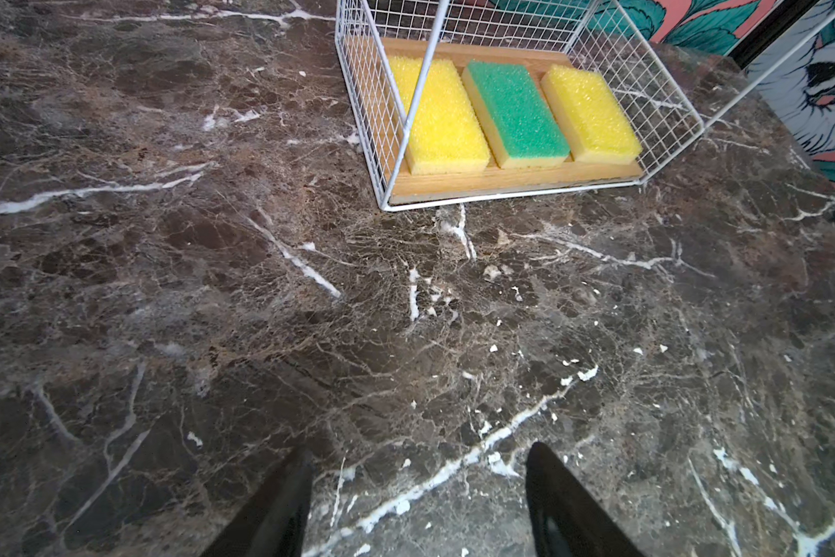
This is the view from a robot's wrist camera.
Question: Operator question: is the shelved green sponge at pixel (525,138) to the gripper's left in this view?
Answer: No.

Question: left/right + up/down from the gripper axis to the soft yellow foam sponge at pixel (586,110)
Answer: Right: 0.183 meters and up: 0.063 meters.

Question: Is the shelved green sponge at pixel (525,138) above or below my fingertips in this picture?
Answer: Above.

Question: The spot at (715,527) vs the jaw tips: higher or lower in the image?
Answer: Lower.

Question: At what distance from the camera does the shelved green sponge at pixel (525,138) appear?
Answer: 0.319 meters.

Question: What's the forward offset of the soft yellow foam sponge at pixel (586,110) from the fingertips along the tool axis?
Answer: 0.325 meters.

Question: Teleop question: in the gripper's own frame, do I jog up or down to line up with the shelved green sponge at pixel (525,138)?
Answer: Up.

